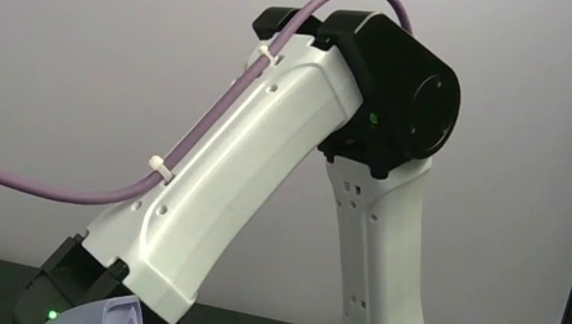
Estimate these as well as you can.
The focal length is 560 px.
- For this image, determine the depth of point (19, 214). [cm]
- Roughly 90.9 cm.
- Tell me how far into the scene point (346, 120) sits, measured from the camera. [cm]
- Roughly 35.1 cm.
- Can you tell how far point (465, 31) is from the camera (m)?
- Roughly 0.759 m.
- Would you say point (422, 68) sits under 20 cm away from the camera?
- No.
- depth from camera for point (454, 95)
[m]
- Roughly 0.389 m.
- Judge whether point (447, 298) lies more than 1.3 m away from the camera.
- No.
